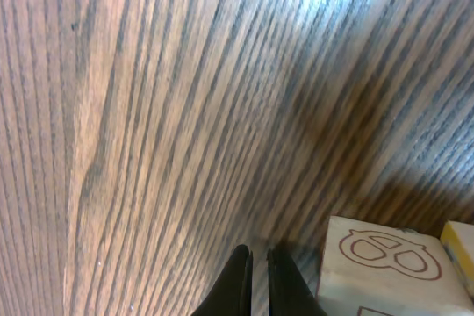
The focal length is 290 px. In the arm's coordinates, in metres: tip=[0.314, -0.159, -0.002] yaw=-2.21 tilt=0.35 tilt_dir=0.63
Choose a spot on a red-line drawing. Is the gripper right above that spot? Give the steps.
Red-line drawing: pixel (391, 247)
Going straight down, the gripper lands at: (261, 247)
Offset right in the image ≈ 0.038 m
Offset up in the image ≈ 0.019 m
Image right, in the arm's axes = (cos(yaw), sin(yaw)) = (cos(-2.21), sin(-2.21)) = (-0.597, -0.803)
Image up, in the arm's axes = (-sin(yaw), cos(yaw)) = (0.803, -0.597)
Move = offset right * image right + offset up * image up = 0.038 * (-0.597, -0.803) + 0.019 * (0.803, -0.597) = (-0.007, -0.042) m
New position = tip + move = (0.314, -0.159) + (-0.007, -0.042) = (0.307, -0.201) m
Length of the move = sqrt((-0.007)^2 + (-0.042)^2) = 0.043 m
Lined up (within 0.02 m)? 0.043 >= 0.02, so no
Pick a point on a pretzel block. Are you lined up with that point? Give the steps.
Pretzel block: pixel (389, 275)
Going straight down, the gripper lands at: (261, 247)
Offset right in the image ≈ 0.036 m
Offset up in the image ≈ 0.020 m (measured parallel to the ground, though from here the point appears below the landing spot)
Image right, in the arm's axes = (cos(yaw), sin(yaw)) = (cos(-2.21), sin(-2.21)) = (-0.597, -0.803)
Image up, in the arm's axes = (-sin(yaw), cos(yaw)) = (0.803, -0.597)
Move = offset right * image right + offset up * image up = 0.036 * (-0.597, -0.803) + 0.020 * (0.803, -0.597) = (-0.005, -0.041) m
New position = tip + move = (0.314, -0.159) + (-0.005, -0.041) = (0.309, -0.200) m
Length of the move = sqrt((-0.005)^2 + (-0.041)^2) = 0.041 m
Lined up (within 0.02 m)? 0.041 >= 0.02, so no
